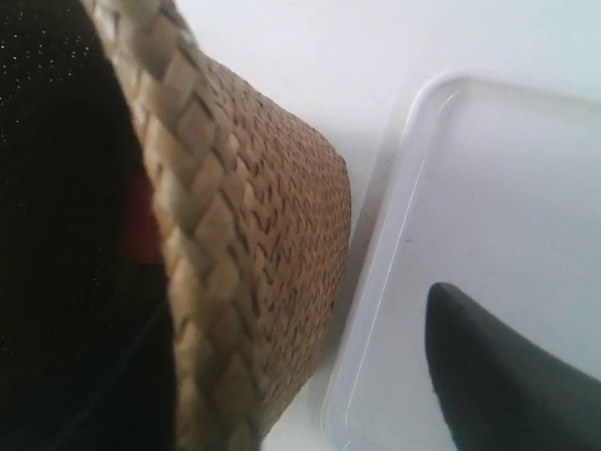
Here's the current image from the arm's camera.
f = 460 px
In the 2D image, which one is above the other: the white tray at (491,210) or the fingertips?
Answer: In the 2D image, the white tray at (491,210) is above the fingertips.
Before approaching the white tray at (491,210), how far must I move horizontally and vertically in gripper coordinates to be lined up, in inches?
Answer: Shift 4.5 in to the right and 1.0 in down.
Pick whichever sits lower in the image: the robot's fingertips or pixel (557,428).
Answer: In the image, pixel (557,428) appears lower than the robot's fingertips.
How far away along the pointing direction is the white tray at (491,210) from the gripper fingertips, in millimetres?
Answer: 157 mm.
